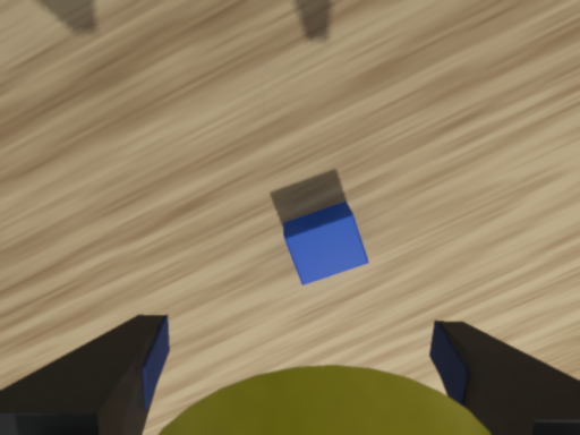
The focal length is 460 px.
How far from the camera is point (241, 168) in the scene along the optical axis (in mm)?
238

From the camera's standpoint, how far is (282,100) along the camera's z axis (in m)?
0.228

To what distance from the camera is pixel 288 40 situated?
22.0 cm

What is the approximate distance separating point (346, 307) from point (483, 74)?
0.142m

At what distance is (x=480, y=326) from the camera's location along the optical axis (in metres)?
0.272

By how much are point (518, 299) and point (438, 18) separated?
162mm

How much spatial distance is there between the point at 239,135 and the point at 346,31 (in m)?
0.071

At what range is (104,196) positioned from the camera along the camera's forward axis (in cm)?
24.0

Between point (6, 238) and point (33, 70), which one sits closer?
point (33, 70)

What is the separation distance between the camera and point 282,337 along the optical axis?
0.883 ft

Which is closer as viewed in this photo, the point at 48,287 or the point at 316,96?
the point at 316,96

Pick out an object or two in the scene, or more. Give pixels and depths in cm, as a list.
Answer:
- block [324,242]: 22.7 cm

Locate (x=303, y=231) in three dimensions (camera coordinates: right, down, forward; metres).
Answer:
(0.006, 0.007, 0.225)

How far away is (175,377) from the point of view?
10.83 inches

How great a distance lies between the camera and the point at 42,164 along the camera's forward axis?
234 mm

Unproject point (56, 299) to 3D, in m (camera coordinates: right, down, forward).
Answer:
(-0.130, 0.046, 0.257)

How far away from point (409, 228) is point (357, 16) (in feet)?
0.364
